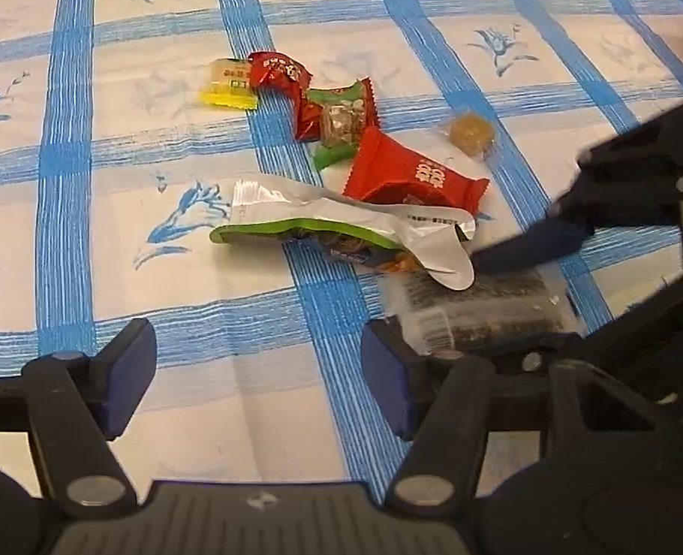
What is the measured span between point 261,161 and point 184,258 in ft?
0.228

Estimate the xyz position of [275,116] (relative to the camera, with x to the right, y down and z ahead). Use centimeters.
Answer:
(-3.5, -8.9, 29.9)

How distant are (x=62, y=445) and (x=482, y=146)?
27.5 cm

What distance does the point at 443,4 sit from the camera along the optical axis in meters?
0.385

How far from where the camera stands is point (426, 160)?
0.263 meters

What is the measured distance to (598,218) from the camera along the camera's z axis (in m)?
0.210

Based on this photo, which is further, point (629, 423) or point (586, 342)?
point (586, 342)

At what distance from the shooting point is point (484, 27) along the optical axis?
1.231ft

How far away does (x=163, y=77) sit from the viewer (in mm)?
304

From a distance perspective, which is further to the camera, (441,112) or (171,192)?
(441,112)

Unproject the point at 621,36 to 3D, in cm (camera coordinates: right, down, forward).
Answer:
(24.6, -19.1, 40.3)

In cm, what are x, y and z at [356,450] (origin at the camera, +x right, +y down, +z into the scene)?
(0.7, 6.8, 21.2)

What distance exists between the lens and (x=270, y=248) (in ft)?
0.836

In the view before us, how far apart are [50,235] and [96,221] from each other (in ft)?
0.077

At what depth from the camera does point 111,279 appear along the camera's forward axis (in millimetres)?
234

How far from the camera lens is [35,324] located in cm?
21.6

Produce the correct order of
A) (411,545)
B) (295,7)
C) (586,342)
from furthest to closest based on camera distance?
1. (295,7)
2. (586,342)
3. (411,545)

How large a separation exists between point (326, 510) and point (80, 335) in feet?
0.620

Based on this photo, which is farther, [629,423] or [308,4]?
[308,4]

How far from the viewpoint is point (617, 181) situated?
0.207 meters

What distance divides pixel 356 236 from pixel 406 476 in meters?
0.171

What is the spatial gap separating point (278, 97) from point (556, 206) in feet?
0.559

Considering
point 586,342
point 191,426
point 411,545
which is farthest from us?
point 191,426
